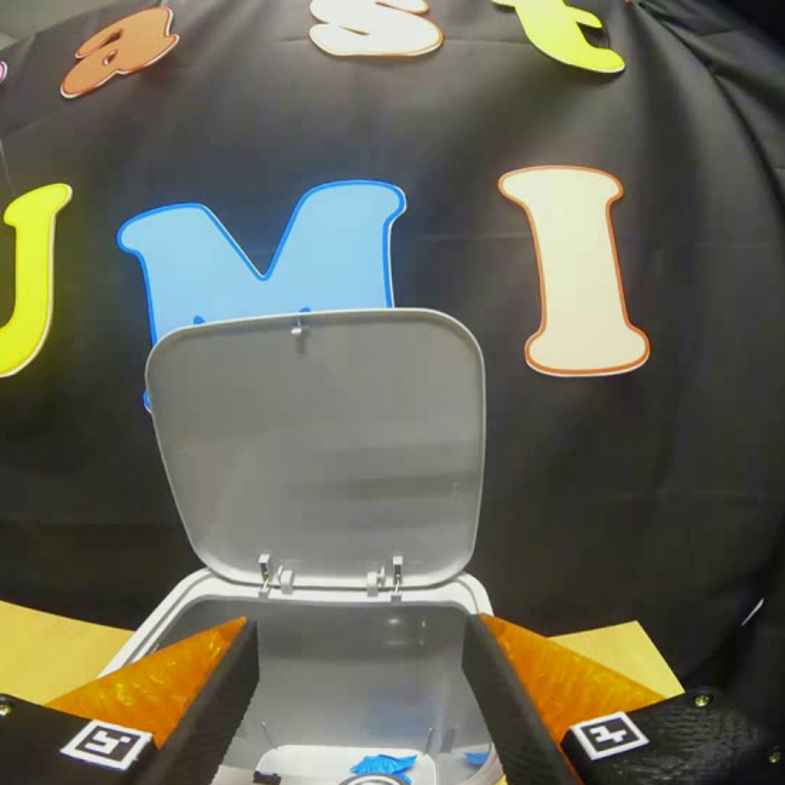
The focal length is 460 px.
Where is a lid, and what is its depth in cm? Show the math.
Location: (319, 443)
Opposite edges: (160, 454), (485, 454)
Span in the image = 485 - 160 = 325 px
Physical span ≈ 19.6 cm
Distance from the camera = focal length × physical span / span in the image = 460 × 19.6 / 325 = 27.7 cm
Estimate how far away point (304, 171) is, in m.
0.441
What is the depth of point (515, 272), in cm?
46.1
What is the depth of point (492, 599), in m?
0.560
